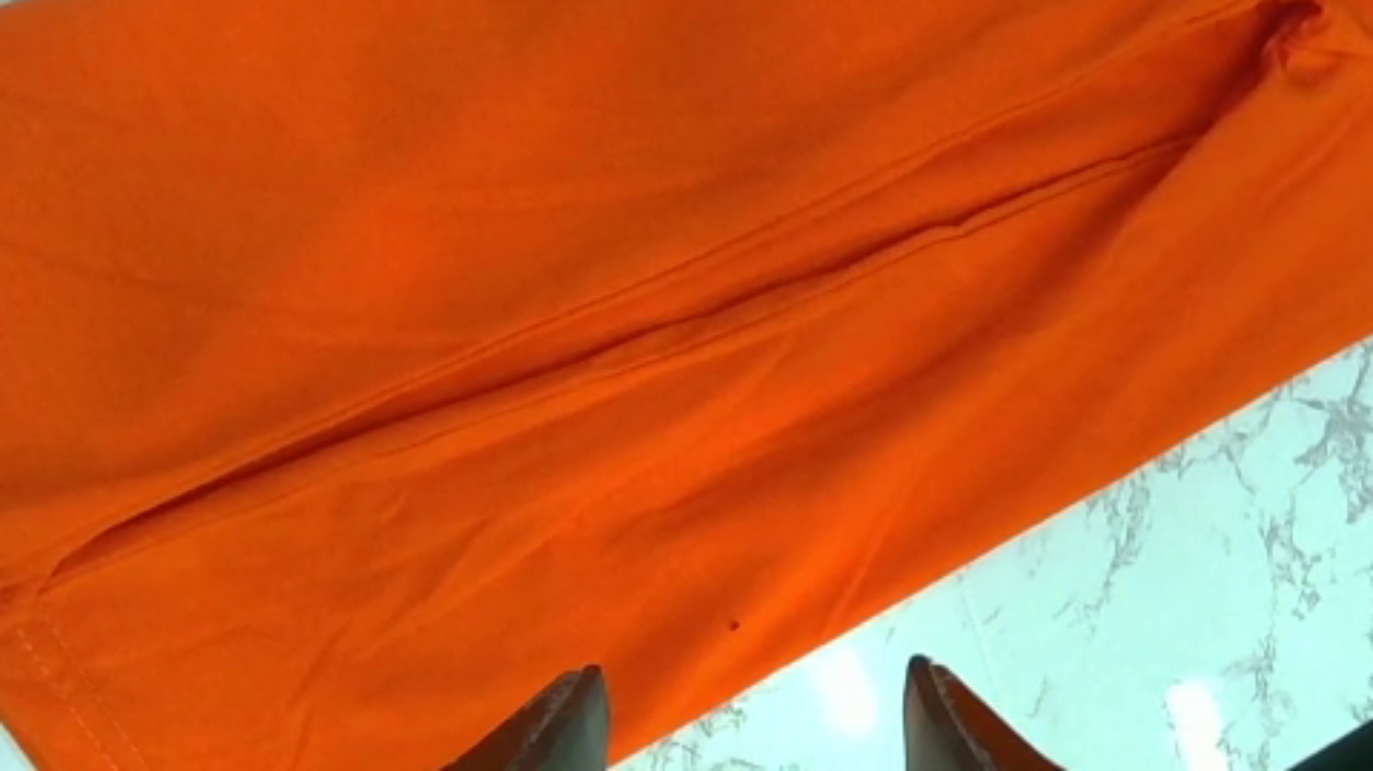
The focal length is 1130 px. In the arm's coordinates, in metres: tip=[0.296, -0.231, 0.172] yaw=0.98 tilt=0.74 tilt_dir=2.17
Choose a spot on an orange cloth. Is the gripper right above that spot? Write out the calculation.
Orange cloth: at (442, 288)
Where the gripper would land: (568, 511)
Gap right in the image ≈ -0.028 m
Gap up in the image ≈ 0.057 m
Image right, in the arm's axes = (cos(yaw), sin(yaw)) = (cos(0.98), sin(0.98)) = (0.557, 0.830)
Image up, in the arm's axes = (-sin(yaw), cos(yaw)) = (-0.830, 0.557)
Move = gap right × image right + gap up × image up = -0.028 × (0.557, 0.830) + 0.057 × (-0.830, 0.557) = (-0.063, 0.009) m
Target = tip + move = (0.296, -0.231) + (-0.063, 0.009) = (0.233, -0.222) m
Length of the move = √((-0.063)² + 0.009²) = 0.064 m
Lined up (within 0.02 m)? 0.064 ≥ 0.02, so no
